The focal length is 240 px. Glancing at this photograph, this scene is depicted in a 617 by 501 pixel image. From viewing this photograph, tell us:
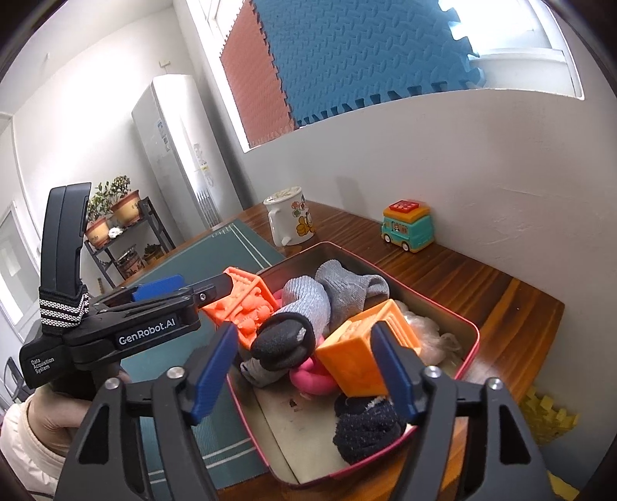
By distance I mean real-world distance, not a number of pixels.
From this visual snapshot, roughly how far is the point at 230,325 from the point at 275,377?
0.12m

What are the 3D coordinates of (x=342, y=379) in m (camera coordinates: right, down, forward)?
(0.031, 0.091, 0.166)

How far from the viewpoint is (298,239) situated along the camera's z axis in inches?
19.19

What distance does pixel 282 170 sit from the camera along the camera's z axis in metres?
0.82

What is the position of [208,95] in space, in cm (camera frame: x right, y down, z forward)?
(-65.3, -116.8, 125.4)

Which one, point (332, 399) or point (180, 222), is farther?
point (180, 222)

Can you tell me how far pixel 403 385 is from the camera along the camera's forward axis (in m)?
0.07

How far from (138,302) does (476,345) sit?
0.713ft

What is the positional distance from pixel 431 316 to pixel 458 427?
104mm

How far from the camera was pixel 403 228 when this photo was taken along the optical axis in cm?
33.3

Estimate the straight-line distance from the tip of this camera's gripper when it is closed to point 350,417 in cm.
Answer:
7.3

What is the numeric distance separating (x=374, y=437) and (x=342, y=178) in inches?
19.40

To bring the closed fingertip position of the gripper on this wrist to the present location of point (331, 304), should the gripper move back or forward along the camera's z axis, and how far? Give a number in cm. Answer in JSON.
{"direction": "forward", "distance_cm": 9.4}

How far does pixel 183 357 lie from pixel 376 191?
436mm

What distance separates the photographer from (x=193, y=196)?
4.359ft

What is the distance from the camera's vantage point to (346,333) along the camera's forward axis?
6.57 inches

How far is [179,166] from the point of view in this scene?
4.049 feet

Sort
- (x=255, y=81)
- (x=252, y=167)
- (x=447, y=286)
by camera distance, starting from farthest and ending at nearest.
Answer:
(x=252, y=167)
(x=255, y=81)
(x=447, y=286)

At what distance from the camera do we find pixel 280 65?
1.641ft

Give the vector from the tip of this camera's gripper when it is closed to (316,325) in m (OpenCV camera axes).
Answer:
(0.010, 0.012, 0.049)

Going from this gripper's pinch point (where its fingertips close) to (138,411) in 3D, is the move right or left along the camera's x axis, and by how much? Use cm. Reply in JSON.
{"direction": "left", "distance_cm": 5.9}

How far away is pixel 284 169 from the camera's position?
808 mm

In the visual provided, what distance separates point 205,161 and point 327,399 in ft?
5.02

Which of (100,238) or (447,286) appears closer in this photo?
(447,286)

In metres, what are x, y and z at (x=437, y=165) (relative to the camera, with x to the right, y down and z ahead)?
(0.182, -0.130, 0.262)

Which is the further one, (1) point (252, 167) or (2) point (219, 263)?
(1) point (252, 167)

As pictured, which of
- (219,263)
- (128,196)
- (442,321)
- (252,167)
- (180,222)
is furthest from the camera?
(180,222)
